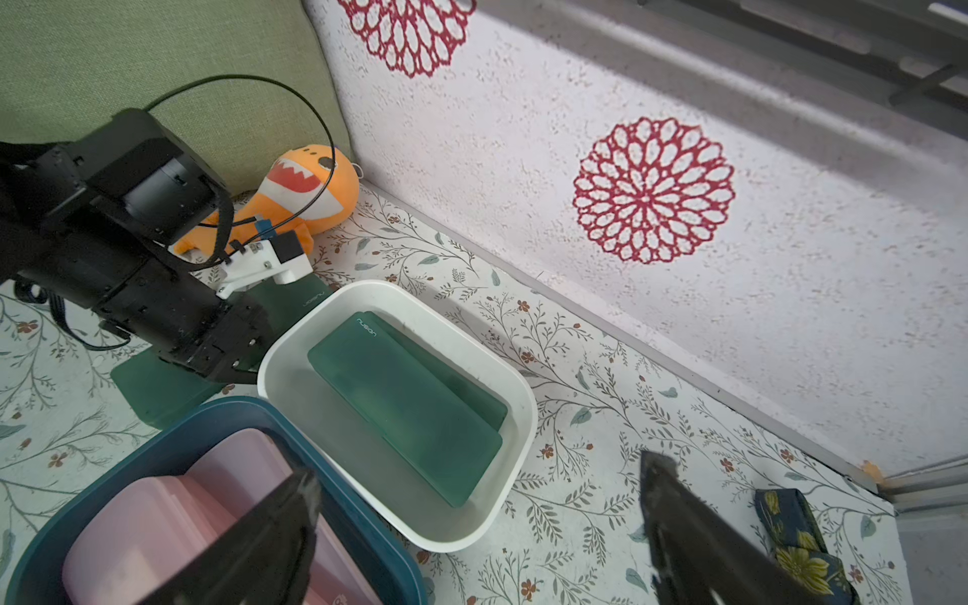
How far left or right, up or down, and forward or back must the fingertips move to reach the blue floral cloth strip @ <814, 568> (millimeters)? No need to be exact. 306 mm to the right, 260 mm down, 113 mm forward
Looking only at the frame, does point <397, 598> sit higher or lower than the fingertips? lower
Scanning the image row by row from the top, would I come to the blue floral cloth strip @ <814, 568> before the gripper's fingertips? no
